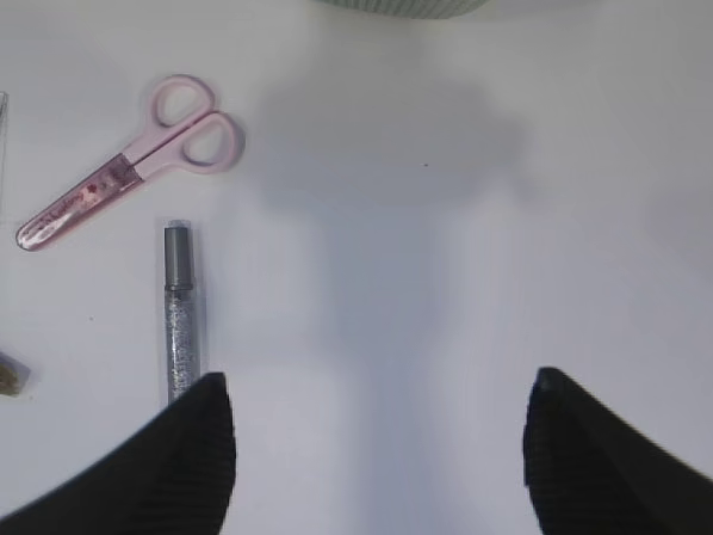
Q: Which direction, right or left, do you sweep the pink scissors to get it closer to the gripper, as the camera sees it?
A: right
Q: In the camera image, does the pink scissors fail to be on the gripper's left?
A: no
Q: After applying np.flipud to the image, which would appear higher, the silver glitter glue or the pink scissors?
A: the silver glitter glue
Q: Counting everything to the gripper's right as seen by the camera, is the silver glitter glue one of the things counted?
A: no
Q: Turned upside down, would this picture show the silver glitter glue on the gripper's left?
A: no
